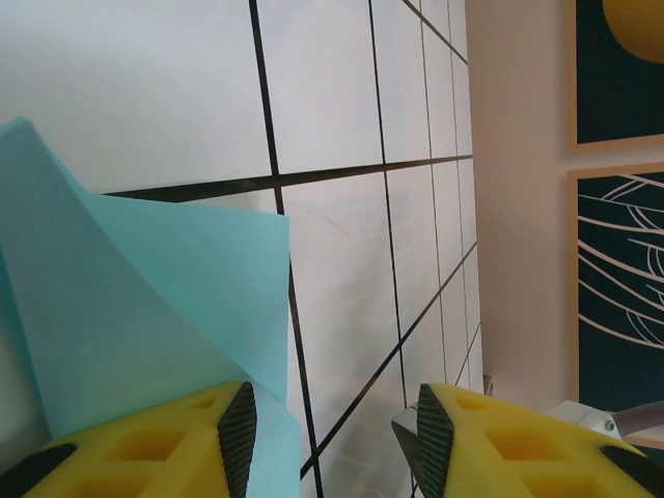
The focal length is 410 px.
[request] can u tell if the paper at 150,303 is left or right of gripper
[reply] Left.
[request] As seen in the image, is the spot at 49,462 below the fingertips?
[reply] Yes.
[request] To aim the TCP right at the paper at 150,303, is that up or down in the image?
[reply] Up.
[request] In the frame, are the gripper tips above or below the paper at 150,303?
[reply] Below.
